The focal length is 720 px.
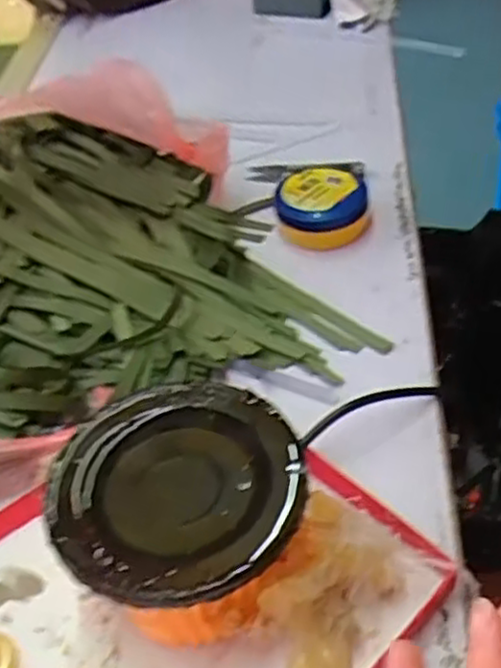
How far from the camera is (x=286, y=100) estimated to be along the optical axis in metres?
0.910

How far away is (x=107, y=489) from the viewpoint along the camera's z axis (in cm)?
32.8

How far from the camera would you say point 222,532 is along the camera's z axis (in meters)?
0.306

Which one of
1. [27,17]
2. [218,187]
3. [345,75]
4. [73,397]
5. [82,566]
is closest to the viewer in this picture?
[82,566]

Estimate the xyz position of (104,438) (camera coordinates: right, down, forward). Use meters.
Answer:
(-0.070, 0.050, 0.348)

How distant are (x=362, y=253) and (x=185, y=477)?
0.277 meters

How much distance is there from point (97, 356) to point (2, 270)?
94 millimetres

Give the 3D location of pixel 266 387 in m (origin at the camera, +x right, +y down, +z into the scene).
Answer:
(0.010, 0.035, 0.470)

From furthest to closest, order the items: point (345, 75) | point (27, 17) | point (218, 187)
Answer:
1. point (27, 17)
2. point (345, 75)
3. point (218, 187)

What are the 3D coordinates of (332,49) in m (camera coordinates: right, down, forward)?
(0.092, -0.309, 0.832)

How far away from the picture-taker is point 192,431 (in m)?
0.347

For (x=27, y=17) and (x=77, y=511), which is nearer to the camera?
(x=77, y=511)

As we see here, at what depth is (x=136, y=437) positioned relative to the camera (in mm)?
348

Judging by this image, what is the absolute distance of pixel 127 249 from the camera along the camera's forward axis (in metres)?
0.544

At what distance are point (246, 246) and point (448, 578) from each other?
0.327m

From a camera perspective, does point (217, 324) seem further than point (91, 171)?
No

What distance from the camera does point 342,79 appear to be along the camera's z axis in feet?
2.787

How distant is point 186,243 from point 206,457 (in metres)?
0.241

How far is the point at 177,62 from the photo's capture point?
0.931 metres

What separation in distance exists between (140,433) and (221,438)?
0.130 feet

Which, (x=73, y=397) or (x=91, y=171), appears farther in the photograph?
(x=91, y=171)

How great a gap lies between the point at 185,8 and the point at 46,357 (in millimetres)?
546

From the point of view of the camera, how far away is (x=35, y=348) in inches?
19.74
